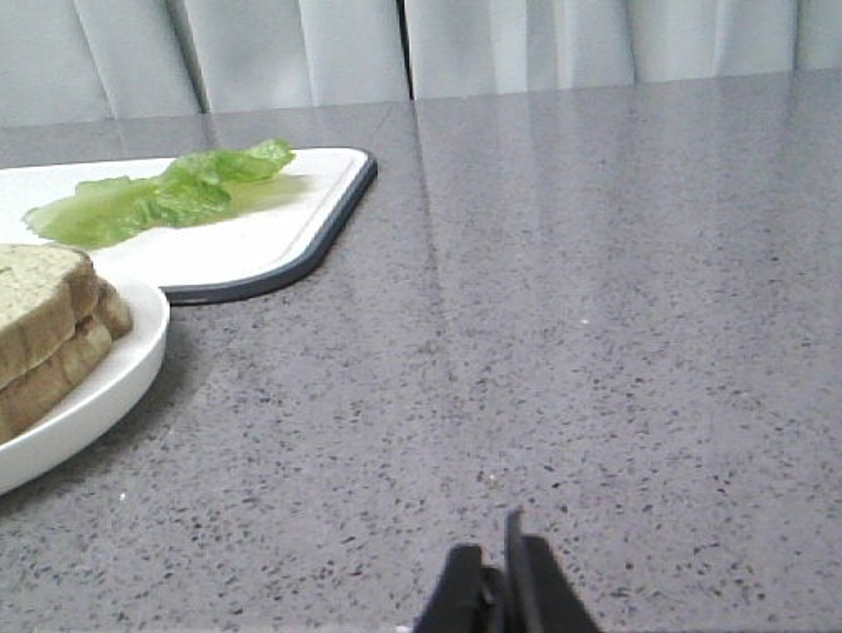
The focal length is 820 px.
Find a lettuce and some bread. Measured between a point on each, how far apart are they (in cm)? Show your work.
Lettuce: pixel (104, 212), depth ≈ 44.6 cm
Bread: pixel (42, 317), depth ≈ 29.0 cm
Difference across the image ≈ 8.5 cm
Depth difference = 44.6 - 29.0 = 15.6 cm
Total distance = √(difference across the image² + depth difference²) = √(8.5² + 15.6²) = 17.8 cm
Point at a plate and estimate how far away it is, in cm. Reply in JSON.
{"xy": [122, 378], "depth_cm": 27.7}
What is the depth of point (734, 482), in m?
0.238
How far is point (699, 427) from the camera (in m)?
0.263
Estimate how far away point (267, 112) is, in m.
0.750
